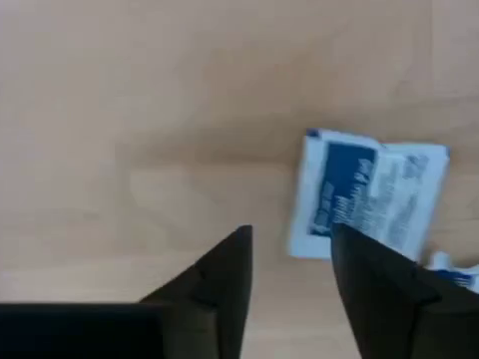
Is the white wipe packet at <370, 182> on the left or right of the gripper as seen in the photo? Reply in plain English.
In this image, the white wipe packet at <370, 182> sits on the gripper's right.
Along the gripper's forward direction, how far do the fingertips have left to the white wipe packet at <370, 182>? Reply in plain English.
In the gripper's forward direction, the gap from the tips to the white wipe packet at <370, 182> measures 0.9 cm.
